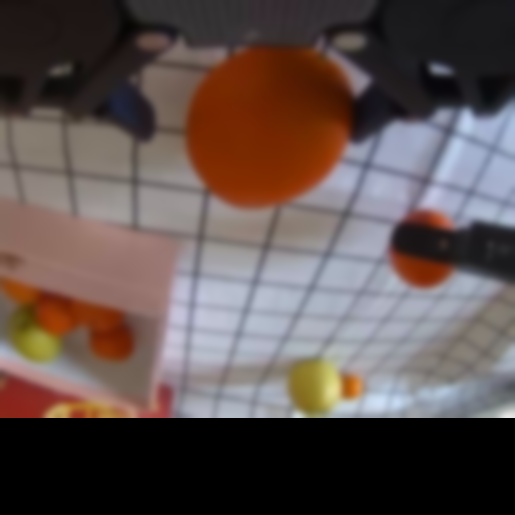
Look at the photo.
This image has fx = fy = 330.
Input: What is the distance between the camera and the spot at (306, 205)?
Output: 217 mm
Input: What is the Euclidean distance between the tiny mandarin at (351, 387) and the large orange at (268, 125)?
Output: 371 mm
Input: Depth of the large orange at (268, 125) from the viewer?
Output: 101 mm
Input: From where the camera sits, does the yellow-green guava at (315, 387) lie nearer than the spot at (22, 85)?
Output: No
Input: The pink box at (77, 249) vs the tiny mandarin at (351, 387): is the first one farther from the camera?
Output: No
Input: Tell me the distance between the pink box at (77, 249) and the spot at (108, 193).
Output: 43 mm
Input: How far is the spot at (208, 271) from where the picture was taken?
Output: 251 mm
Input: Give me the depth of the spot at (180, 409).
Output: 366 mm
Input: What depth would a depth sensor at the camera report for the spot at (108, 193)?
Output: 206 mm
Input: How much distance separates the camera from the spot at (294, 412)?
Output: 358 mm
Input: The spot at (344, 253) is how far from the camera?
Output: 245 mm
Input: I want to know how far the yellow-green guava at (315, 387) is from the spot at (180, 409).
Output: 188 mm
